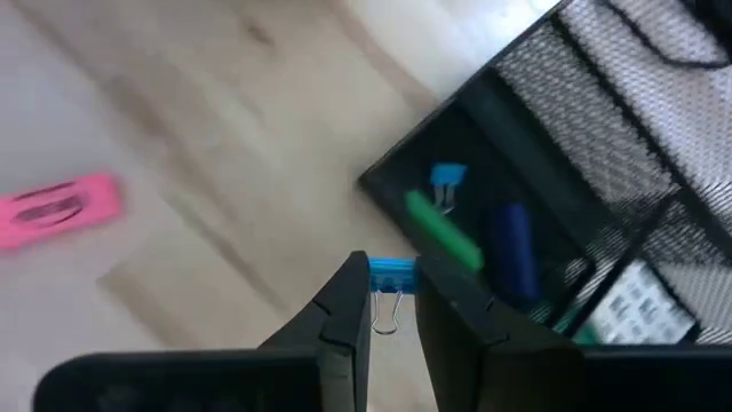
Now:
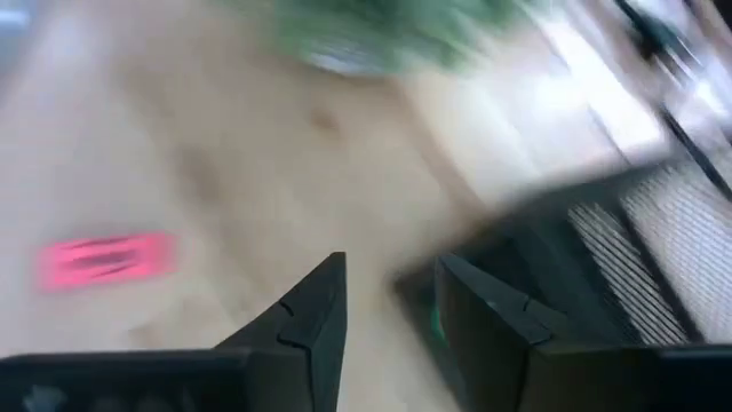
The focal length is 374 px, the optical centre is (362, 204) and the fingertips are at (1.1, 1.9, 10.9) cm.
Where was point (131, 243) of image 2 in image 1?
[77, 187]
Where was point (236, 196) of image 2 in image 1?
[178, 124]
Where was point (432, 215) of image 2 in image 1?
[384, 106]
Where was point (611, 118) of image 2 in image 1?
out of view
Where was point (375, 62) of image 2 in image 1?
out of view
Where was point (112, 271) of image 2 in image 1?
[62, 220]
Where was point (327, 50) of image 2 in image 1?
out of view
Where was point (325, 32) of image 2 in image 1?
out of view
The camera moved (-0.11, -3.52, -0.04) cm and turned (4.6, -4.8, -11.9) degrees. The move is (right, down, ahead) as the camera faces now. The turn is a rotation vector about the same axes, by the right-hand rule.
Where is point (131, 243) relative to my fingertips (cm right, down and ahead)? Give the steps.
Match in image 1: (77, 187)
Lens distortion: small
With the camera's turn undone = (77, 187) rotated by (-4.6, 4.8, 11.9) degrees = (131, 165)
Parallax in y = 165 - 243 = -78 px
Pixels from centre = 165 - 204 = -39 px
Depth = (focal length * move down - pixels from centre * move ahead) / parallax = (374 * (-3.52) - (-39) * (-0.04)) / (-78) = (-1316.48 - 1.56) / (-78) = -1318.04 / (-78) = 16.9 cm
Right of the camera = (x - centre x) * depth / focal length = (131 - 362) * 16.9 / 374 = -10.4 cm
Down from the camera = (y - centre y) * depth / focal length = (243 - 204) * 16.9 / 374 = 1.8 cm
From the fingertips = (right, down, depth) - fingertips = (-10.4, 1.8, 16.9) - (1.1, 1.9, 10.9) = (-11.5, -0.1, 6.0) cm
Between the fingers? no
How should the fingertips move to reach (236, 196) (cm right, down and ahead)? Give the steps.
Match in image 1: (178, 124)
Lens distortion: small
With the camera's turn undone = (178, 124) rotated by (-4.6, 4.8, 11.9) degrees = (234, 126)
Parallax in y = 126 - 196 = -70 px
Pixels from centre = 126 - 204 = -78 px
Depth = (focal length * move down - pixels from centre * move ahead) / parallax = (374 * (-3.52) - (-78) * (-0.04)) / (-70) = (-1316.48 - 3.12) / (-70) = -1319.6 / (-70) = 18.9 cm
Right of the camera = (x - centre x) * depth / focal length = (236 - 362) * 18.9 / 374 = -6.4 cm
Down from the camera = (y - centre y) * depth / focal length = (196 - 204) * 18.9 / 374 = -0.4 cm
From the fingertips = (right, down, depth) - fingertips = (-6.4, -0.4, 18.9) - (1.1, 1.9, 10.9) = (-7.5, -2.3, 8.0) cm
Between the fingers? no
